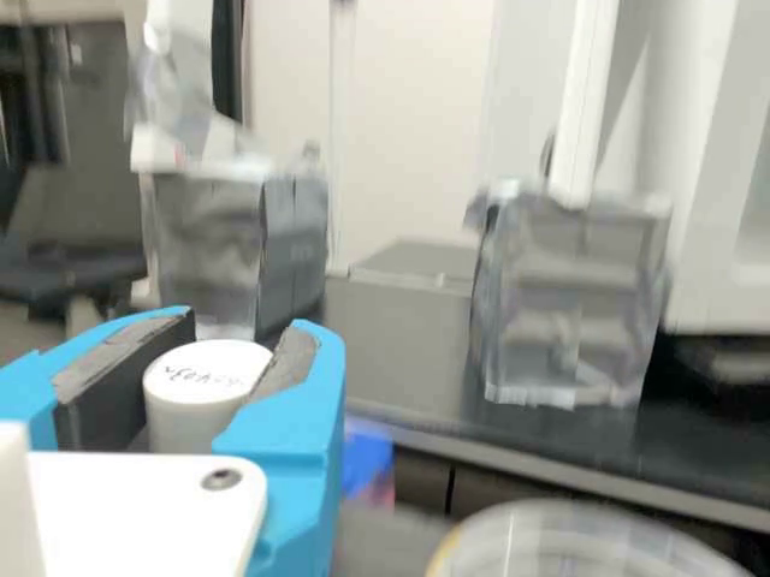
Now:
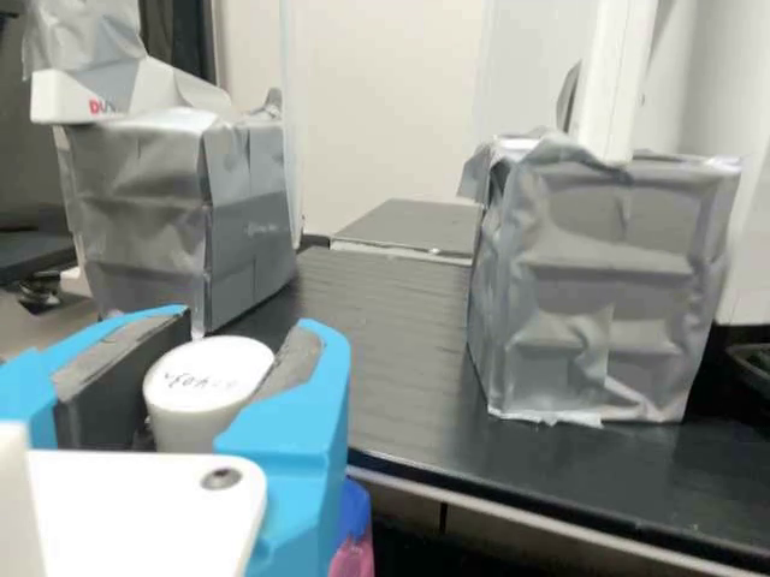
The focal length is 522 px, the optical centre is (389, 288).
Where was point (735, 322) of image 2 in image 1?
[679, 331]
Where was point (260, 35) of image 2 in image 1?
[281, 85]
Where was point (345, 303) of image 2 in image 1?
[367, 316]
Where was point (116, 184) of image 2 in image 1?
[190, 216]
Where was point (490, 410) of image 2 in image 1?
[487, 390]
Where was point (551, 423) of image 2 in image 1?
[534, 406]
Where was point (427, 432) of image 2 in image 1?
[439, 406]
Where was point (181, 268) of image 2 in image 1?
[240, 283]
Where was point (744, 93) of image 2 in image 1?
[677, 151]
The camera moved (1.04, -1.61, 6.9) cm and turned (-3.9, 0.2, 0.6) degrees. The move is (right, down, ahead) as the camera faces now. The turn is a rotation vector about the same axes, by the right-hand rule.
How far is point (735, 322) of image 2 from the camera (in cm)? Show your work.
Match in image 1: (679, 331)
Lens distortion: small
Without the rotation = (679, 331) rotated by (3.9, -0.2, -0.6) degrees = (676, 292)
Shift in x = 676 - 735 = -59 px
Pixels from centre = 676 - 389 = 287 px
Depth = (focal length * move right - pixels from centre * move ahead) / shift = (522 * 1.04 - 287 * 6.9) / (-59) = (542.88 - 1980.3) / (-59) = -1437.42 / (-59) = 24.4 cm
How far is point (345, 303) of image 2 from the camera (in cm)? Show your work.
Match in image 1: (367, 316)
Lens distortion: small
Without the rotation = (367, 316) rotated by (3.9, -0.2, -0.6) degrees = (365, 281)
Shift in y = 281 - 303 = -22 px
Pixels from centre = 281 - 288 = -7 px
Depth = (focal length * move down - pixels from centre * move ahead) / shift = (522 * (-1.61) - (-7) * 6.9) / (-22) = (-840.42 - (-48.3)) / (-22) = -792.12 / (-22) = 36.0 cm
